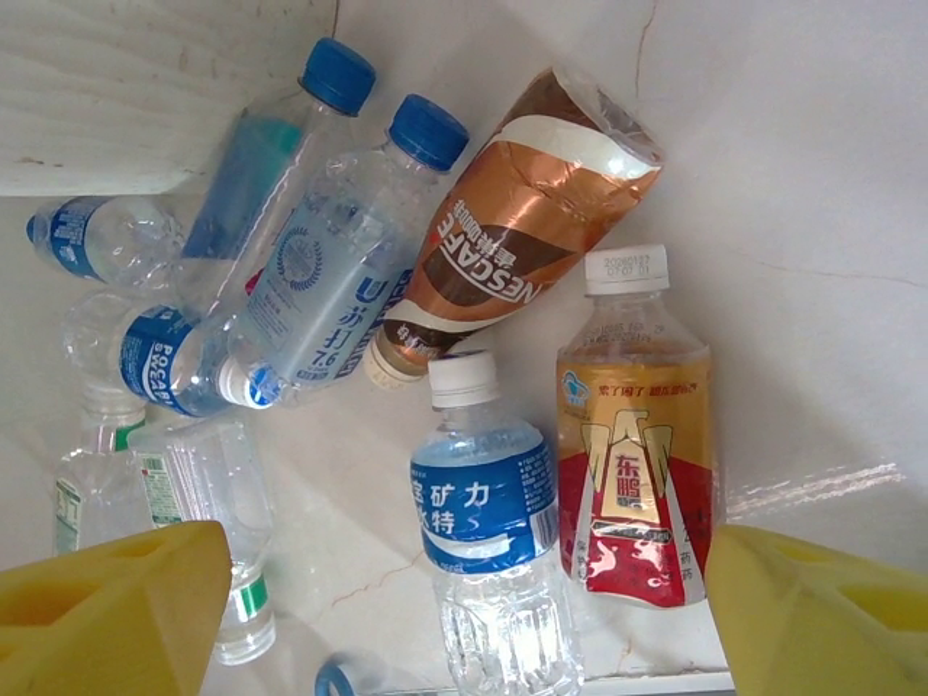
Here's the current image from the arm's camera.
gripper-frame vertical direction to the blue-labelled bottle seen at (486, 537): down
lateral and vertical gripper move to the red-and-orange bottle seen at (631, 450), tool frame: 5.7 cm to the right, 4.9 cm down
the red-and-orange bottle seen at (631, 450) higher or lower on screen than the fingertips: higher
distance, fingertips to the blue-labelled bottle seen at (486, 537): 14.3 cm
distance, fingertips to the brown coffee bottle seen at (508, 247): 13.5 cm
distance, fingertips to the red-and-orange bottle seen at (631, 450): 12.0 cm
